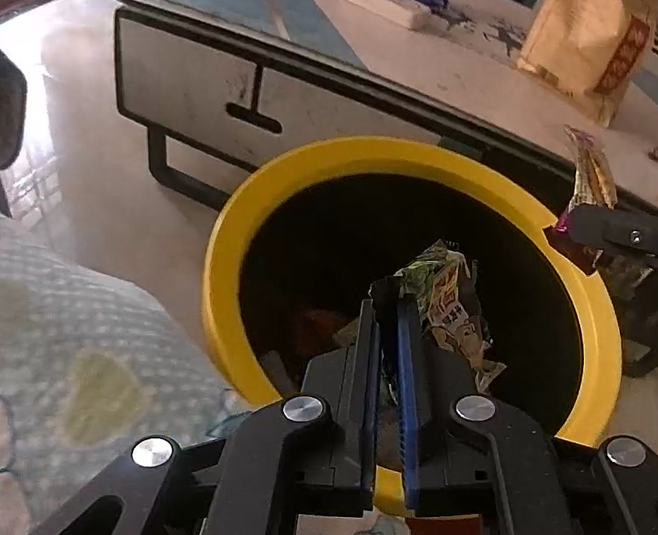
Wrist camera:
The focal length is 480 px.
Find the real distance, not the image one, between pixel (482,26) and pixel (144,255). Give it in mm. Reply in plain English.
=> About 806 mm apart.
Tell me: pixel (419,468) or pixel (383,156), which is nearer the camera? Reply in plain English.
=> Closer: pixel (419,468)
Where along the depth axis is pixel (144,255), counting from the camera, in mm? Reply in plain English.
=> Depth: 886 mm.
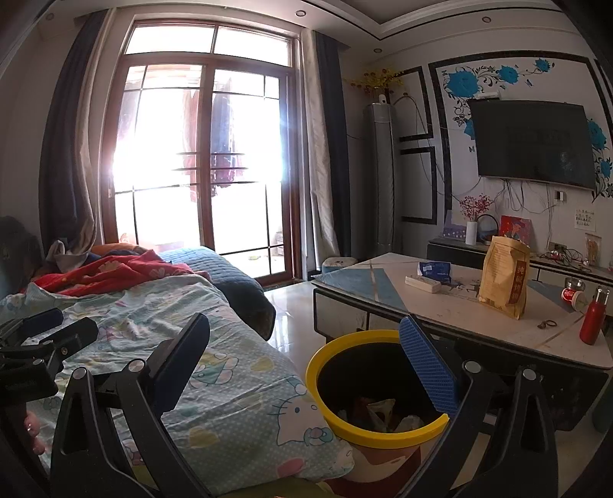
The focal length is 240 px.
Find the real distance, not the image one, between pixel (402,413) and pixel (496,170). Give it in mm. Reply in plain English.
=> About 2073 mm apart.
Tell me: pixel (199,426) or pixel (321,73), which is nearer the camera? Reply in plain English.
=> Closer: pixel (199,426)
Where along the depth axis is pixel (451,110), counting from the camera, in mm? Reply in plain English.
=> Depth: 1695 mm.
